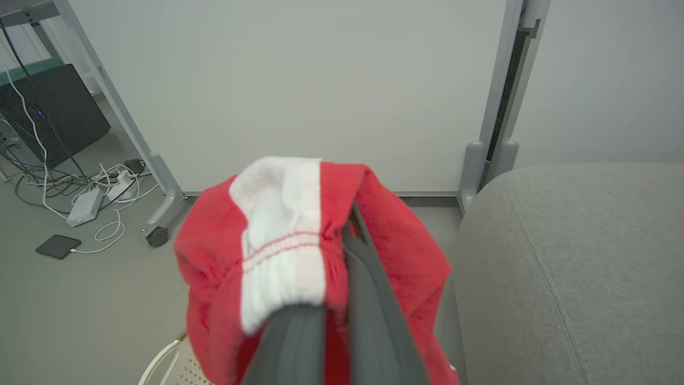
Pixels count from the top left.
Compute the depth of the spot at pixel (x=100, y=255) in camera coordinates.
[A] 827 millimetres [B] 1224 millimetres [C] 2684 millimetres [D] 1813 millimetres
A
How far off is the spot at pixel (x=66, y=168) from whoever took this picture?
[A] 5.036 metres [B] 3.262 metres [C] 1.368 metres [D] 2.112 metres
C
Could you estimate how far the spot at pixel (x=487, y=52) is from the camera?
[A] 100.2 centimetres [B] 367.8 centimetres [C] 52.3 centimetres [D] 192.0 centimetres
C
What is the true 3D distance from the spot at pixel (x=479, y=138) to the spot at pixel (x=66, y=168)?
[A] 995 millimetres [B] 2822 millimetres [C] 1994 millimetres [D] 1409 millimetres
C
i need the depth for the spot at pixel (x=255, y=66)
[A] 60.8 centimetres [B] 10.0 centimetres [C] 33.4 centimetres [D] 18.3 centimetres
A
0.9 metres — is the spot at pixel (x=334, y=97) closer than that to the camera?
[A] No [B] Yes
B
